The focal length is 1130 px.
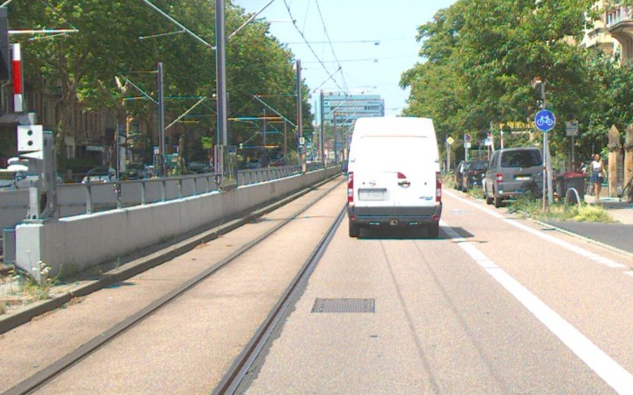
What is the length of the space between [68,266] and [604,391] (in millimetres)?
9119

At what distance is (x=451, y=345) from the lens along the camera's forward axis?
9.75 meters

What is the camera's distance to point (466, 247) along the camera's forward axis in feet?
69.1

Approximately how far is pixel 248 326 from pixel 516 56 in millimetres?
24360

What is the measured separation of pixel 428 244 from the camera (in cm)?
2210

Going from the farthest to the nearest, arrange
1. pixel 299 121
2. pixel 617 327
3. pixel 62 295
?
pixel 299 121
pixel 62 295
pixel 617 327

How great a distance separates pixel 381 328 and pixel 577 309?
2.59 m

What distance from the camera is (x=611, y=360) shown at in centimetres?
896

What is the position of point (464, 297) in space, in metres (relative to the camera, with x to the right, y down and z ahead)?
(1.74, 1.12, 13.33)

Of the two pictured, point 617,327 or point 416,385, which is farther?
point 617,327

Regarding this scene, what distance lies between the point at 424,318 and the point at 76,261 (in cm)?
596

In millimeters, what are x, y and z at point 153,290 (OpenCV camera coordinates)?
(-2030, 1113, 14492)

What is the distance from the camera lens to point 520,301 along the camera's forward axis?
12.9 m

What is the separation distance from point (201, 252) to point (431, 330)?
10541 mm

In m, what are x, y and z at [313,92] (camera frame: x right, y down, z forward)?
(-0.14, -5.84, 65.88)

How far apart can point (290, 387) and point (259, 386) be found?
213mm

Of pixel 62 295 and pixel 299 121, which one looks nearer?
pixel 62 295

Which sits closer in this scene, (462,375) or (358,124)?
(462,375)

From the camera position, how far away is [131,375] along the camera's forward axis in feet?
27.8

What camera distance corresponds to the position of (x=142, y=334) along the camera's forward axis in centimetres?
1057

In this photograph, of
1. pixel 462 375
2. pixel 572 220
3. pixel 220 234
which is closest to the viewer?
pixel 462 375

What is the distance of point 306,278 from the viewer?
51.7ft

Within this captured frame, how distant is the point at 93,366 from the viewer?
9.00 meters
